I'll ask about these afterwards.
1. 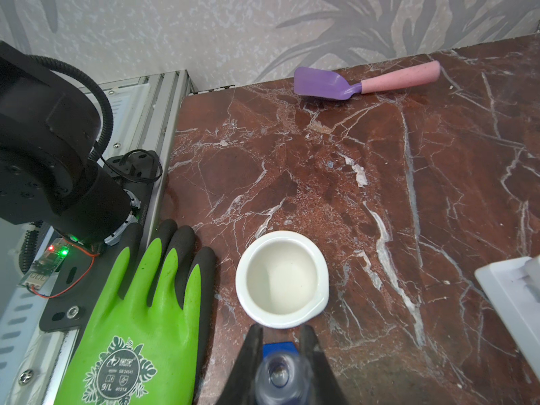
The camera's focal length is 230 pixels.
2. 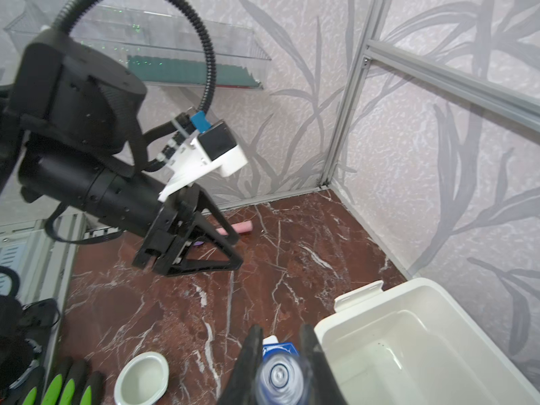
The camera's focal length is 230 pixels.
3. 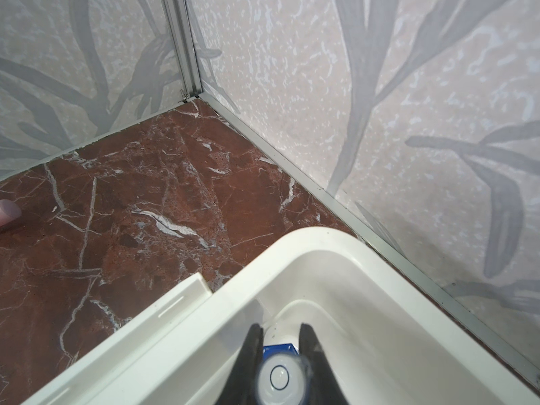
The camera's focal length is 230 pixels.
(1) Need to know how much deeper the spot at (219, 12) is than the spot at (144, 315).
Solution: 25.1 centimetres.
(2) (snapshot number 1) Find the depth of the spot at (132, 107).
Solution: 39.6 centimetres.
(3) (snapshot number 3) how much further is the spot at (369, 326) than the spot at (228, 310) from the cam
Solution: 2.9 centimetres.
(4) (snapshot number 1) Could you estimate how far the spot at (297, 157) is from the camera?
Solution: 29.0 centimetres.
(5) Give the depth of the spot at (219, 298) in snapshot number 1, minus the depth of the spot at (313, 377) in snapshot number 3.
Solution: 14.2 centimetres.
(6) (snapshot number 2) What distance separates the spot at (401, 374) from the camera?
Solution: 40.9 centimetres.
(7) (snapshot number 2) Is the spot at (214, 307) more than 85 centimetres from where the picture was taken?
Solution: No.
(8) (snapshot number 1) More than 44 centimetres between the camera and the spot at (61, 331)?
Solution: No.
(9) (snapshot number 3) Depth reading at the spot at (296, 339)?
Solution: 17.6 centimetres.
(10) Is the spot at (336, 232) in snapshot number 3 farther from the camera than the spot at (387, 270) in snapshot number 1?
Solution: No.
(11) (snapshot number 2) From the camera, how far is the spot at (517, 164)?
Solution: 36.7 centimetres.
